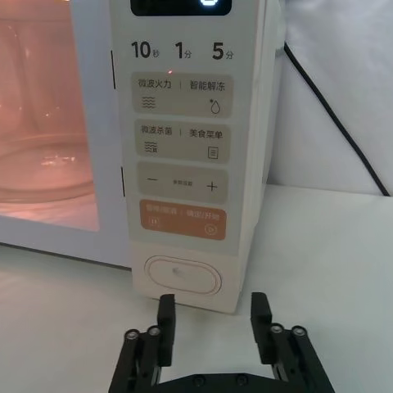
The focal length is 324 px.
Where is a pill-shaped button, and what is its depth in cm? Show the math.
Location: (182, 276)
Edge pixels: (144, 269), (221, 281)
Apparent span = √((221 - 144)² + (281 - 269)²) = 78 px
Actual span ≈ 5.8 cm
Depth = focal length × actual span / apparent span = 324 × 5.8 / 78 = 24.1 cm
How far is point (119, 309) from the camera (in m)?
0.260
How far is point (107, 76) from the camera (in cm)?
18.5
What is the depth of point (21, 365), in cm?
21.4
